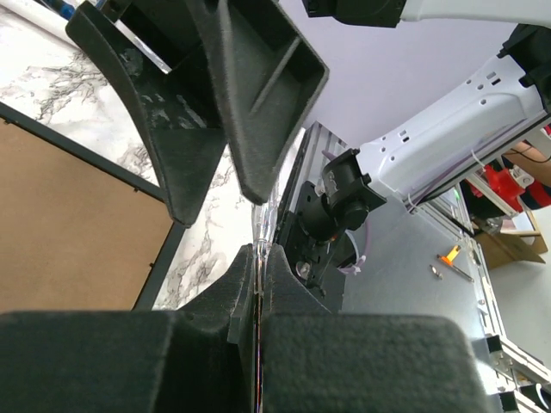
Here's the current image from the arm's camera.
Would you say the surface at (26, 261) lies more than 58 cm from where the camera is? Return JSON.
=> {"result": false}
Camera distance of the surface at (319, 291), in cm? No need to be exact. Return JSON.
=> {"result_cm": 48}
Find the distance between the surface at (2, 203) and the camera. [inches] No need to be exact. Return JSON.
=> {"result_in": 12}
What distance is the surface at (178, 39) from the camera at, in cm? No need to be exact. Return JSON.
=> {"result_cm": 18}
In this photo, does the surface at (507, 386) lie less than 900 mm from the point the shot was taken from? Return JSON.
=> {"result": true}
